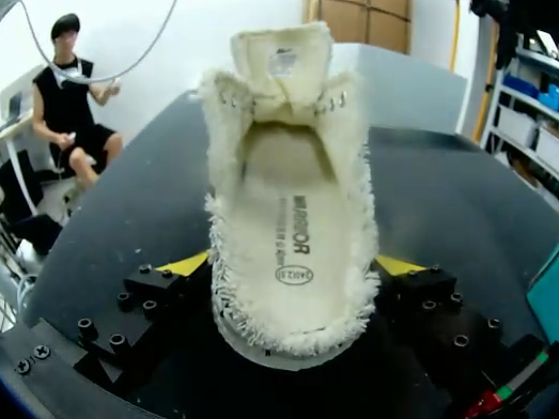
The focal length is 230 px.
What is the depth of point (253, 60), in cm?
15.3
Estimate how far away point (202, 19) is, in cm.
111.3
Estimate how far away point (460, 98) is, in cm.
38.3
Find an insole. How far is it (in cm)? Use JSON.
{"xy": [294, 229], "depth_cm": 12.3}
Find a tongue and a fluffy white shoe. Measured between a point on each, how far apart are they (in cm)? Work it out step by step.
Tongue: pixel (280, 58), depth ~ 15.5 cm
Fluffy white shoe: pixel (229, 202), depth ~ 11.0 cm
Difference in the image plane ~ 10.5 cm
Depth difference = 15.5 - 11.0 = 4.5 cm
Straight-line distance = sqrt(difference in the image plane**2 + depth difference**2) = sqrt(10.5**2 + 4.5**2) = 11.4 cm
